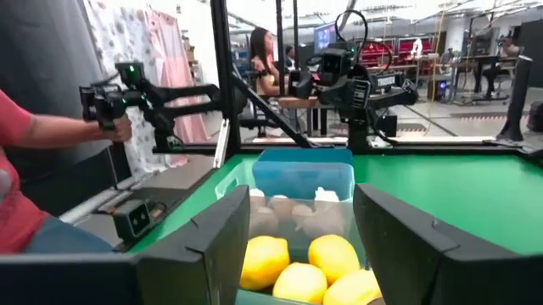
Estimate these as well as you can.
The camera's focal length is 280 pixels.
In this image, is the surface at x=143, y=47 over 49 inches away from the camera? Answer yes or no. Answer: Yes
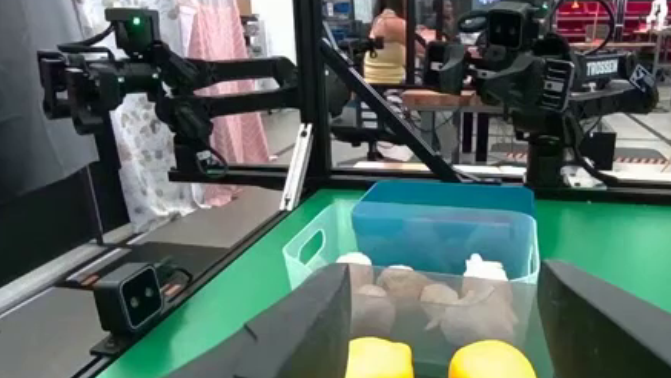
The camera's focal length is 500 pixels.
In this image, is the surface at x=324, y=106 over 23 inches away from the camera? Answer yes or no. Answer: Yes
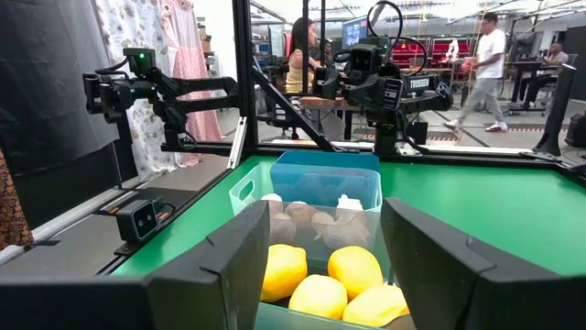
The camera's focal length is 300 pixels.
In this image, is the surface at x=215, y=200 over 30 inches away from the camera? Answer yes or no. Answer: No
